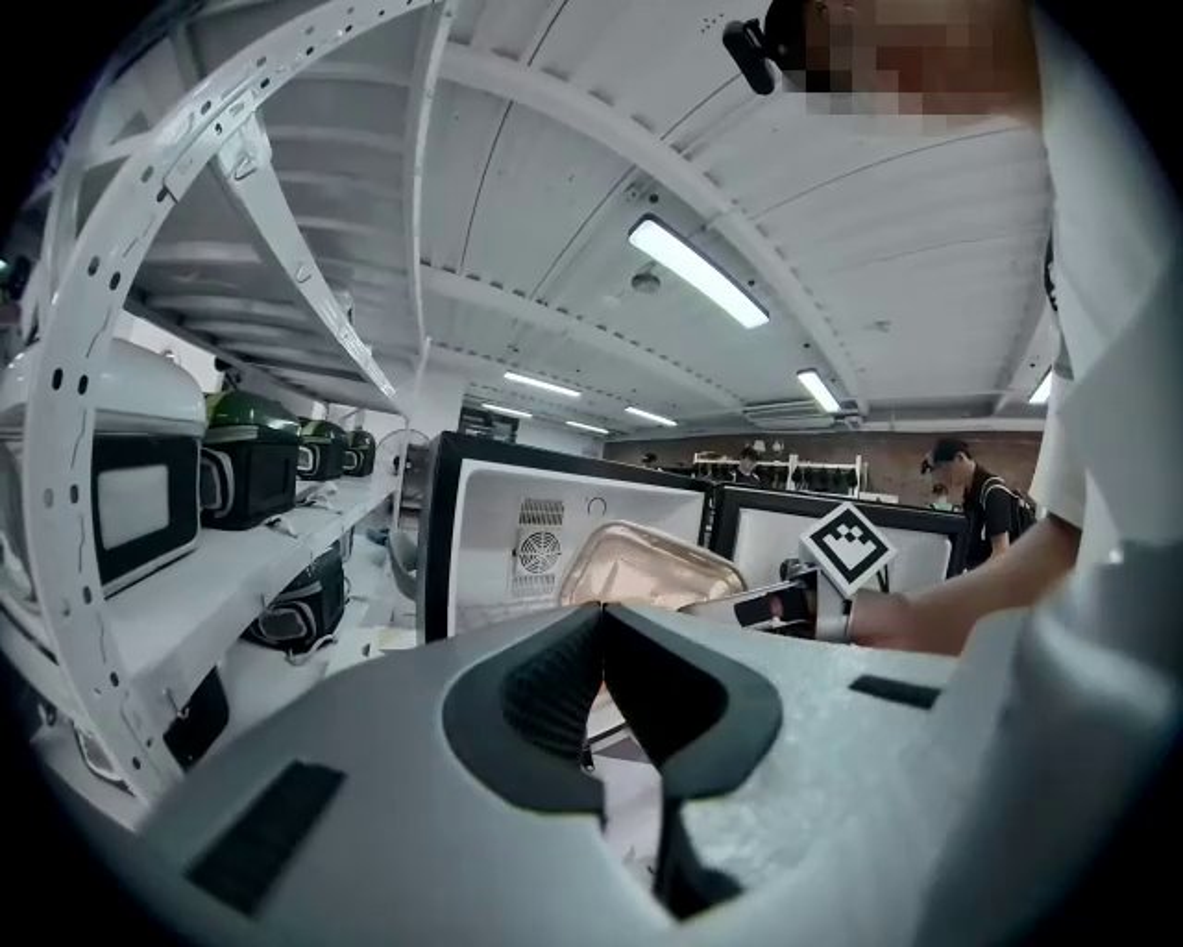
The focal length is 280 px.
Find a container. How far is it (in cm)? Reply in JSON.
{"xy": [646, 561], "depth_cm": 26.0}
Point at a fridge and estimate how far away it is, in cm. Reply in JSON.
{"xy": [527, 539], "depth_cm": 49.4}
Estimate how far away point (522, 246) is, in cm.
180.4
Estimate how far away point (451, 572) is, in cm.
23.7
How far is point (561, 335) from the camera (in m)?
2.940
